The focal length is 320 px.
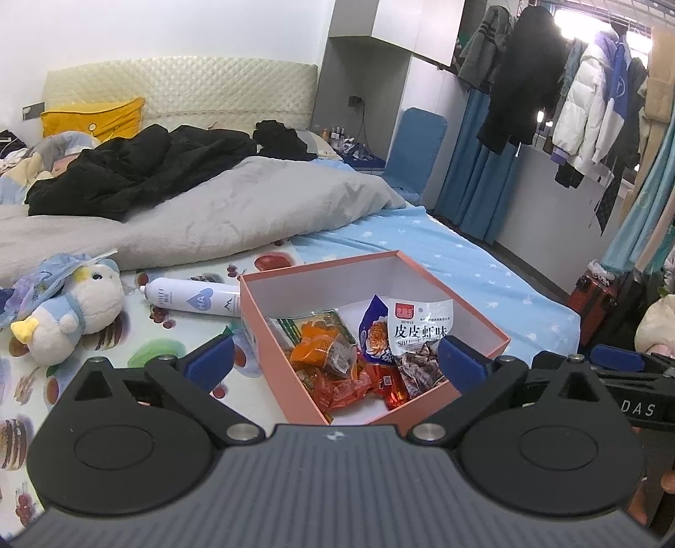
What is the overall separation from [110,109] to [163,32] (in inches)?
22.80

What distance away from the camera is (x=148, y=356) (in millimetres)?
442

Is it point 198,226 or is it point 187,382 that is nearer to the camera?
point 187,382

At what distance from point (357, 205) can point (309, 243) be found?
0.760ft

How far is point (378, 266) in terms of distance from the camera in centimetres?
64.9

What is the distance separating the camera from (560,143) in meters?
1.002

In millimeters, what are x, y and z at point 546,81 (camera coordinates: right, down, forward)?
(1024, -897, 1096)

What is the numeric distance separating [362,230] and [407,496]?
37.17 inches

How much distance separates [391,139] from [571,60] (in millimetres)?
1340

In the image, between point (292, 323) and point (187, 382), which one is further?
point (292, 323)

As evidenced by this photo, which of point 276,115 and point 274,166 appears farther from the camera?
point 276,115

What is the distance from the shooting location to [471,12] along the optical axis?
167.6 cm

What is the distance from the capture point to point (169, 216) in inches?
26.81

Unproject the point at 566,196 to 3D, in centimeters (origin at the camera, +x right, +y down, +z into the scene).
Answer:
(165.9, -49.0, 181.2)

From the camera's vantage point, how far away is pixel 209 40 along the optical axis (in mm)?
1475

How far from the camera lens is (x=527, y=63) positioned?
3.488 ft

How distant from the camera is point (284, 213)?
782mm

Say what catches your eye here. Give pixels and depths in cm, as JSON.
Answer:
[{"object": "grey duvet", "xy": [232, 219], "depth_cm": 73.2}, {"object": "white spray bottle", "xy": [194, 299], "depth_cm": 52.5}, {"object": "red suitcase", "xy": [591, 295], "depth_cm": 133.4}, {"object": "salmon-pink open box", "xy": [500, 337], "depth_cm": 46.1}, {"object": "plush toy", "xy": [72, 312], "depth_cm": 37.1}, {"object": "blue packet", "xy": [373, 329], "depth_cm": 51.9}]
